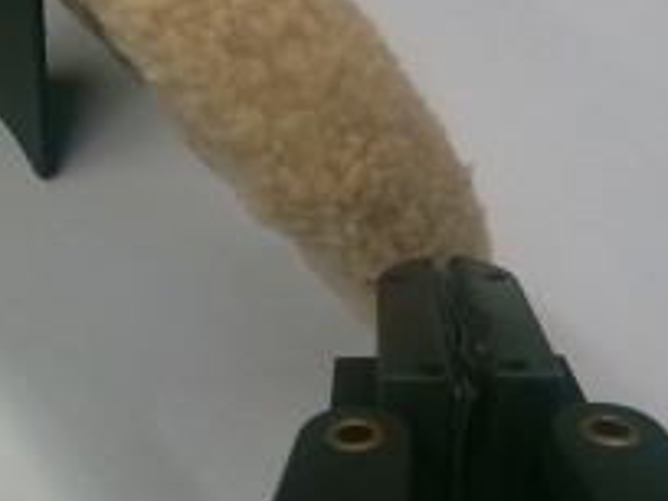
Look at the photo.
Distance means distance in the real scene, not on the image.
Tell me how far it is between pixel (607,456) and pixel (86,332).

16.8 centimetres

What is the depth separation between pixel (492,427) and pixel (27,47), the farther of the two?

13.0 centimetres

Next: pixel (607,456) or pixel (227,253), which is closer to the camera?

Pixel (607,456)

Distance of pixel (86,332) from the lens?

20.4 centimetres

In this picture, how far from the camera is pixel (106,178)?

23.1 centimetres

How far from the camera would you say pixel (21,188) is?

22.8 centimetres

